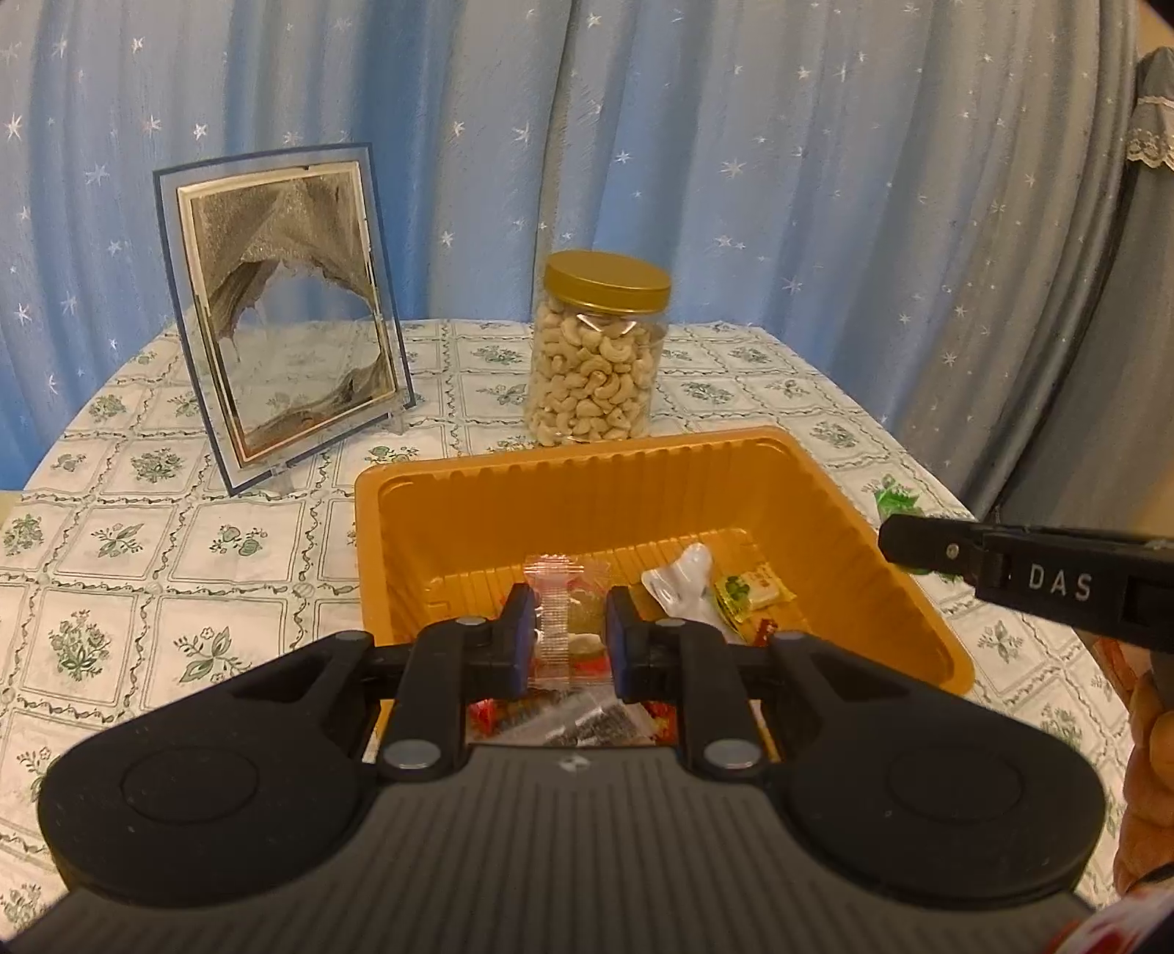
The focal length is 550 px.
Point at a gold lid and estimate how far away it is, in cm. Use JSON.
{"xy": [609, 282], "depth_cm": 35.0}
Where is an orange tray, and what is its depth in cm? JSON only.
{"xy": [446, 538], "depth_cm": 29.5}
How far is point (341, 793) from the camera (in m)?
0.050
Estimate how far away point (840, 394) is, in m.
0.574
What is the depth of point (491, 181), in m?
0.539
